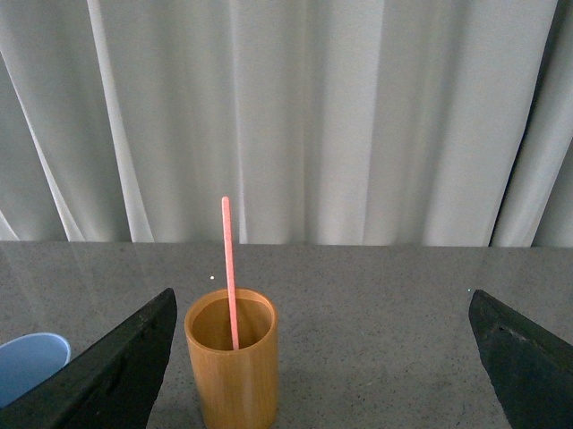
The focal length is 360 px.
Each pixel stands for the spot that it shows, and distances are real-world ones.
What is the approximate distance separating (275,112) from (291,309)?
0.287 meters

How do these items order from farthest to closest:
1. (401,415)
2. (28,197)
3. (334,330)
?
(28,197) → (334,330) → (401,415)

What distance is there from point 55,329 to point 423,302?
0.510 meters

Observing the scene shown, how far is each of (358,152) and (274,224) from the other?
194 mm

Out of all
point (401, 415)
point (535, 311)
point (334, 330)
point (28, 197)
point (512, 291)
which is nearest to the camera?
point (401, 415)

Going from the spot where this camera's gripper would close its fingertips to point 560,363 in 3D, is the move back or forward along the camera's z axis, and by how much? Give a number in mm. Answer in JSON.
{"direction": "back", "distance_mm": 30}

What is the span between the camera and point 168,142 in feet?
1.843

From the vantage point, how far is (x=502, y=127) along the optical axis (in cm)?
53.2

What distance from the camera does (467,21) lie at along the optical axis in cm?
46.9

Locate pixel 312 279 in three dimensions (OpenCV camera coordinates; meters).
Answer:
(0.041, 0.095, 0.561)

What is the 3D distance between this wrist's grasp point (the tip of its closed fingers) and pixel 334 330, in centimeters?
39.1

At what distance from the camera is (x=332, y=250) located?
0.630m

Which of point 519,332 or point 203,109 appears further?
point 203,109

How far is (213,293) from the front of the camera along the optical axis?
0.340m

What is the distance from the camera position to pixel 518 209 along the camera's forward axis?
1.968 feet

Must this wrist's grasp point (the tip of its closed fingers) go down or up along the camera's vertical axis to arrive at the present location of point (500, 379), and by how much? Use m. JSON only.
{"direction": "down", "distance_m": 0.017}

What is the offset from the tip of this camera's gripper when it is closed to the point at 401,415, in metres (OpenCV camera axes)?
(0.111, 0.181, 0.266)

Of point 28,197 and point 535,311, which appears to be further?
point 28,197

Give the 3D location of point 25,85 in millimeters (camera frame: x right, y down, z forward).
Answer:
(-367, -188, 496)

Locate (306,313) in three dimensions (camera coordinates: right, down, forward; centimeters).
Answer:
(2.7, 13.1, 49.6)

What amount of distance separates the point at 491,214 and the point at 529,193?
6.4 cm

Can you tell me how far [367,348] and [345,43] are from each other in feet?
1.313

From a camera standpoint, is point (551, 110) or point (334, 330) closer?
point (334, 330)

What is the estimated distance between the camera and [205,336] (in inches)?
13.19

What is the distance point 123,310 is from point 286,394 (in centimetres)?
26.6

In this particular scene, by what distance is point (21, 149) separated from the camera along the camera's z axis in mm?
591

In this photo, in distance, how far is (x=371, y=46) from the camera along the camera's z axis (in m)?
0.470
